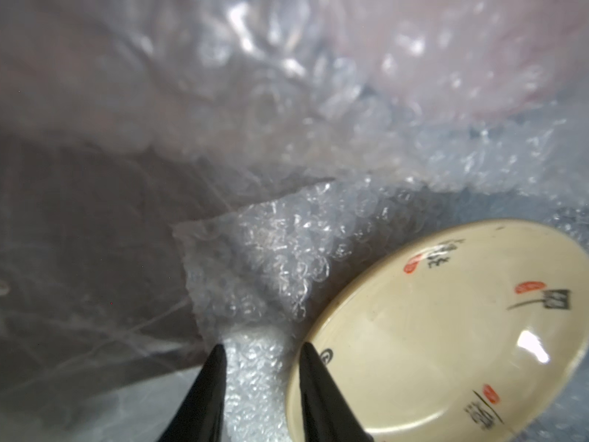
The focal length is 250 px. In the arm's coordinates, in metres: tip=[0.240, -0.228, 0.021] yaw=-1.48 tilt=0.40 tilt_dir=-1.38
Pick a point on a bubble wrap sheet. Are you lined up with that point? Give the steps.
Bubble wrap sheet: pixel (282, 245)
Where the gripper would land: (257, 340)
Gap right in the picture: about 0.010 m
Gap up in the picture: about 0.040 m
Picture right, in the arm's axes = (cos(yaw), sin(yaw)) = (cos(-1.48), sin(-1.48)) = (0.091, -0.996)
Picture up, in the arm's axes = (-sin(yaw), cos(yaw)) = (0.996, 0.091)
Move = gap right * picture right + gap up * picture up = 0.010 * (0.091, -0.996) + 0.040 * (0.996, 0.091) = (0.041, -0.006) m
Target = tip + move = (0.240, -0.228) + (0.041, -0.006) = (0.281, -0.234) m
Distance to move = sqrt(0.041^2 + (-0.006)^2) = 0.041 m
Lined up (within 0.02 m)? 0.041 >= 0.02, so no
